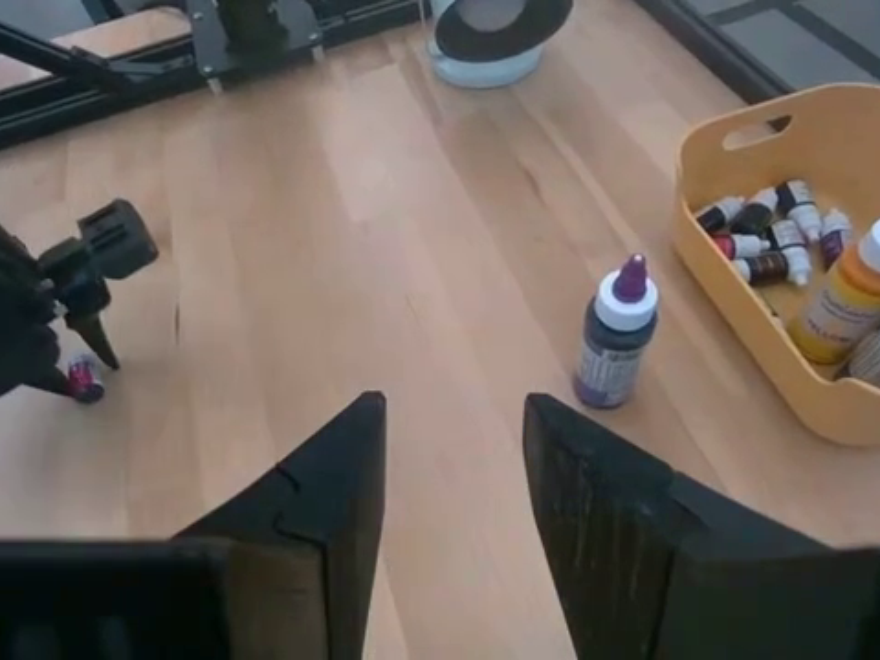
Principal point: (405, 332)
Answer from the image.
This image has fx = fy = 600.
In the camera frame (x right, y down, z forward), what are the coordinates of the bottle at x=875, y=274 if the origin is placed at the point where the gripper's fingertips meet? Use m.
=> [0.219, -0.044, 0.179]
